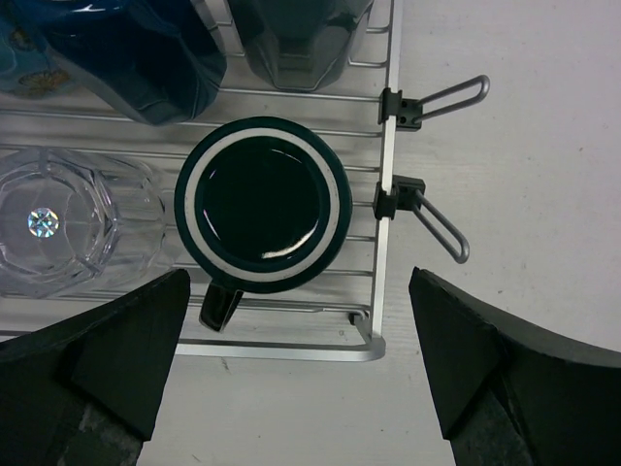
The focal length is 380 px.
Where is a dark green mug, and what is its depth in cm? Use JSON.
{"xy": [264, 193], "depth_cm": 17.0}
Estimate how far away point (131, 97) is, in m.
0.19
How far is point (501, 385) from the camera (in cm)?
8.0
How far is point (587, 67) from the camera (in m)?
0.30
